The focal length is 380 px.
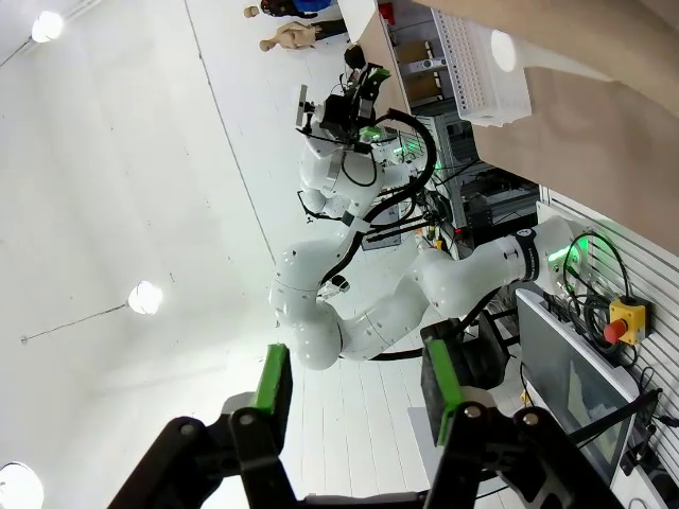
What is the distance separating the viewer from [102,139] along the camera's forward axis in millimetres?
4194

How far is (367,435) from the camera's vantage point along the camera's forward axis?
2.82 m

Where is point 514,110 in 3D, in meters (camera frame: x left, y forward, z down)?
(-0.307, 0.603, -0.265)

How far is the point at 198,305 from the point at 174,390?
1713 millimetres

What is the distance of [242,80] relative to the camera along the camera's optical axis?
420.4 cm

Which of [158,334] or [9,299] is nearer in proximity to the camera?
[9,299]

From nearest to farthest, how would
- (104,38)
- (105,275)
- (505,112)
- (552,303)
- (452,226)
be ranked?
1. (505,112)
2. (552,303)
3. (452,226)
4. (104,38)
5. (105,275)

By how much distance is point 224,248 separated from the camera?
498.0 cm

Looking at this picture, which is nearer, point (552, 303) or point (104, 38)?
point (552, 303)

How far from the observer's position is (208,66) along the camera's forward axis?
4076 mm

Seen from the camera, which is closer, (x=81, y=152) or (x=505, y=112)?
(x=505, y=112)

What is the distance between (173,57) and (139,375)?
3.90 m

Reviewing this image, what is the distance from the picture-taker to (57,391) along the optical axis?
3.42 meters

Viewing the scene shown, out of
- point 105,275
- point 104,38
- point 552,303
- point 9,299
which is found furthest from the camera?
point 105,275

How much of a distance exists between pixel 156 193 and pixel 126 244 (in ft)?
2.91

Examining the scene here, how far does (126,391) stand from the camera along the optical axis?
3836 millimetres

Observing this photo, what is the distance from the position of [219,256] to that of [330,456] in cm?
319.0

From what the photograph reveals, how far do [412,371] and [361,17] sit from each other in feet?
9.38

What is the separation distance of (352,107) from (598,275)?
65.0cm

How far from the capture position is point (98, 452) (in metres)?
2.98

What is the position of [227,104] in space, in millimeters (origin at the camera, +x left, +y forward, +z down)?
(1388, 4298, -1893)

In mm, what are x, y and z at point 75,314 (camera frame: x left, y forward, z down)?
(3469, 4156, 716)

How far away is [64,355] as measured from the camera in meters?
3.72
